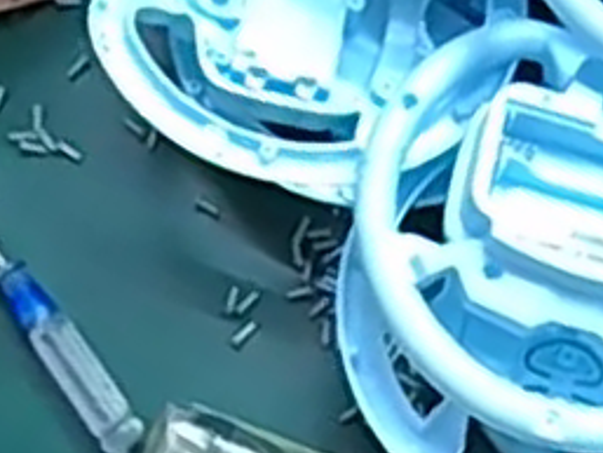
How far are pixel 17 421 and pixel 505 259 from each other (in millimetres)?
125

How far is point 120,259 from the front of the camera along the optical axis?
14.81 inches

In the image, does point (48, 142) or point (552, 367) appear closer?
point (552, 367)

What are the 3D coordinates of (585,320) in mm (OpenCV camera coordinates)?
(62, 21, 314)

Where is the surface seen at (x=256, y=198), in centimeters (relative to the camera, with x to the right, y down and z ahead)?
(-1.1, -0.7, 38.0)

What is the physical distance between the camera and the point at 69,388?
1.169 feet

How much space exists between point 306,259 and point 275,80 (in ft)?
0.164

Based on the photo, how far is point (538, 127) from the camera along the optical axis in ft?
1.063

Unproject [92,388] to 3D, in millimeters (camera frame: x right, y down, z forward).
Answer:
(-49, 38, 357)

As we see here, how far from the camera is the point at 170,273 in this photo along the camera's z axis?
0.374m

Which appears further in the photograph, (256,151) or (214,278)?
(214,278)

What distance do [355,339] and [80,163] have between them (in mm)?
95

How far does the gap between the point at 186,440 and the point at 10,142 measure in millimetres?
97

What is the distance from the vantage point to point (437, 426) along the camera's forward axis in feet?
1.076

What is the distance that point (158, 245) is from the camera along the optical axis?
37.8 centimetres

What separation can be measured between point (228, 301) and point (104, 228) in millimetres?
38

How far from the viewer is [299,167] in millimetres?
337

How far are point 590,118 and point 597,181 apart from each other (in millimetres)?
15

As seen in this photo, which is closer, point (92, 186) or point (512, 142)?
point (512, 142)

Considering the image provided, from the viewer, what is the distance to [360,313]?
0.335 metres

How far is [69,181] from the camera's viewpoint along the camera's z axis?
1.258 ft
